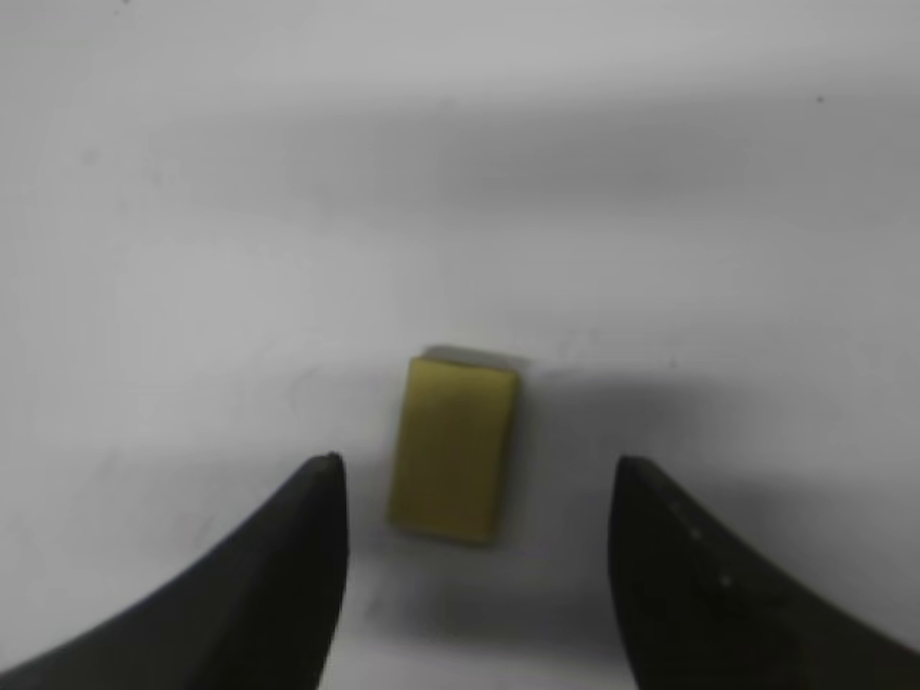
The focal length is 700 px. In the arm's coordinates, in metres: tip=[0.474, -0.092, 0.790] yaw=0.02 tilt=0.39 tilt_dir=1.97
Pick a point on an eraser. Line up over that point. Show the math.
Eraser: pixel (453, 449)
Where the gripper would land: (482, 488)
Gap right in the image ≈ -0.006 m
Gap up in the image ≈ 0.007 m
Image right, in the arm's axes = (cos(yaw), sin(yaw)) = (cos(0.02), sin(0.02)) = (1.000, 0.020)
Image up, in the arm's axes = (-sin(yaw), cos(yaw)) = (-0.020, 1.000)
Move = gap right × image right + gap up × image up = -0.006 × (1.000, 0.020) + 0.007 × (-0.020, 1.000) = (-0.006, 0.007) m
New position = tip + move = (0.474, -0.092) + (-0.006, 0.007) = (0.468, -0.085) m
Distance to move = √((-0.006)² + 0.007²) = 0.009 m
Already lined up (within 0.02 m)? 0.009 < 0.02, so yes
